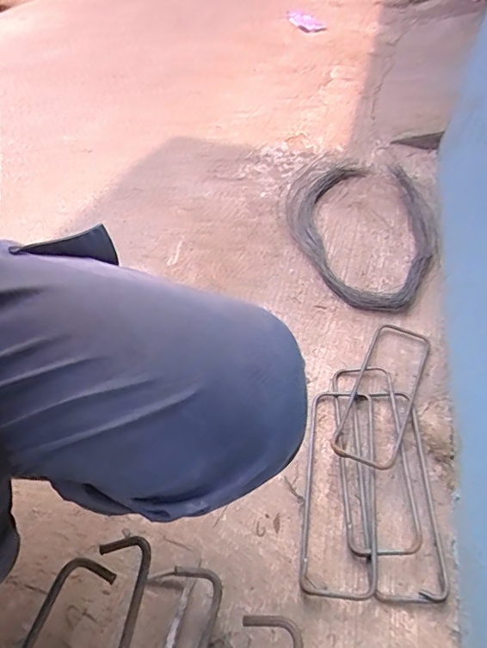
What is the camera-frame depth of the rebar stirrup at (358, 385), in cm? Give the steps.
Edge pixels: (407, 329), (358, 463)
Actual size parallel to the image plane ≈ 18.1 cm
Size in the image = sqrt((407 - 358)^2 + (463 - 329)^2) = 143 px
Focal length ≈ 480 px
Distance = focal length * actual size / size in the image = 480 * 18.1 / 143 = 60.8 cm
